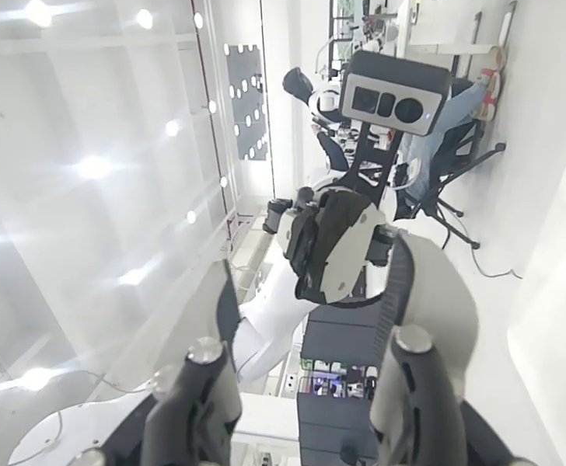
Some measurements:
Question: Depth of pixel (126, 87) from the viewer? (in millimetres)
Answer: About 4875 mm.

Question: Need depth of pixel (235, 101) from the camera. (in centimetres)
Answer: About 698.9 cm.

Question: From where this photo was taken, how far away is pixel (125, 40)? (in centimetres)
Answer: About 479.5 cm.

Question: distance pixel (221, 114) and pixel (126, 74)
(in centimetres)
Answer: About 219.8 cm.

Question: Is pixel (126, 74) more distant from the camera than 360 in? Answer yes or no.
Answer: No.

